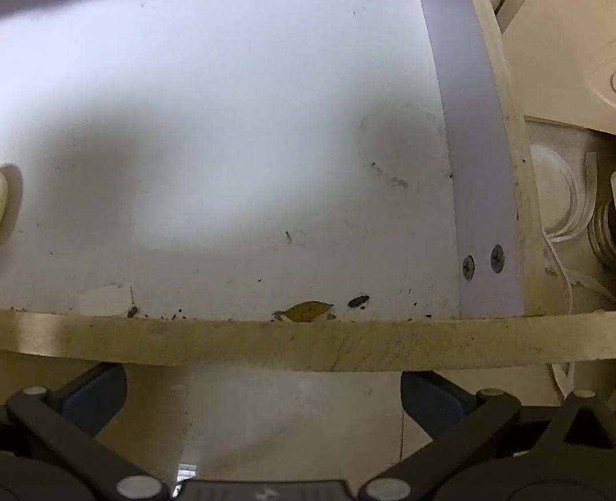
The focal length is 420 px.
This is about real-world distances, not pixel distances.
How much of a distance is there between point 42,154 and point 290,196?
157 mm

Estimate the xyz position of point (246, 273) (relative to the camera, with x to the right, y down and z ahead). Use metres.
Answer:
(-0.032, 0.012, 0.217)

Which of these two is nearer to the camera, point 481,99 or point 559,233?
point 481,99

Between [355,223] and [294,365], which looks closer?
[294,365]

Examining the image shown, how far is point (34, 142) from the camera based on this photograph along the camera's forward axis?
221 mm

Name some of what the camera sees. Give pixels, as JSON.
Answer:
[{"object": "dry leaf", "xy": [303, 311]}]

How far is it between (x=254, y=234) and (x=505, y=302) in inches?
5.10

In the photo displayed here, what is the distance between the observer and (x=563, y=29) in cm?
18.8

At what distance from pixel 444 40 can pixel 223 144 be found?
15.0 centimetres

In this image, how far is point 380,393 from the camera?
21.4 cm

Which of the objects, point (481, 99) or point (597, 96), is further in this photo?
point (597, 96)

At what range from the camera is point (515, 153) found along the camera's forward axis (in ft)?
0.552

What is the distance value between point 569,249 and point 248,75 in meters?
0.314

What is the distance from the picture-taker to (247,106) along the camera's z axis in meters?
0.233

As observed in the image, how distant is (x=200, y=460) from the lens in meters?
0.202

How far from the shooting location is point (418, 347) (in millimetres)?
126

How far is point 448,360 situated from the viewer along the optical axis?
0.124m

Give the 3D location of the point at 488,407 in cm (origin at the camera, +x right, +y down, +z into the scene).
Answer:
(4.0, 3.3, 8.2)
